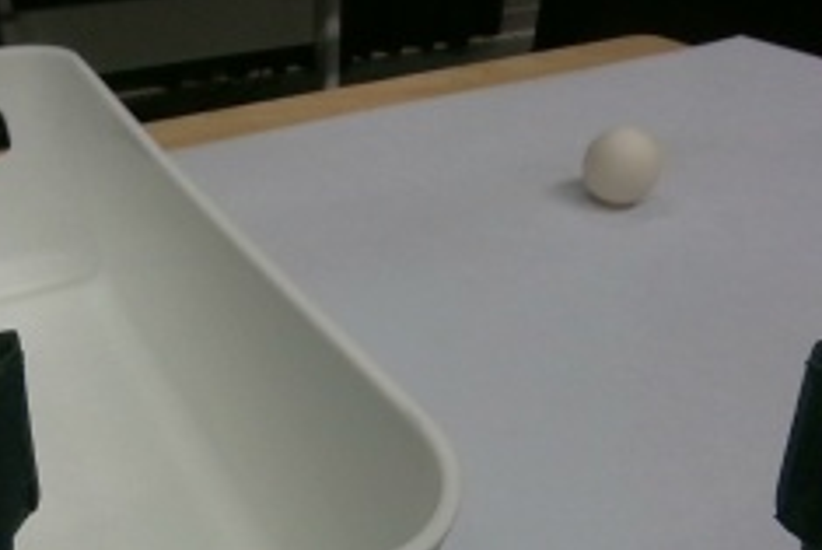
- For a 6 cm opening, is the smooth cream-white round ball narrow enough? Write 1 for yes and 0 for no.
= 1
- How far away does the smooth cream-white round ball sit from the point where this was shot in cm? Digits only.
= 39.0
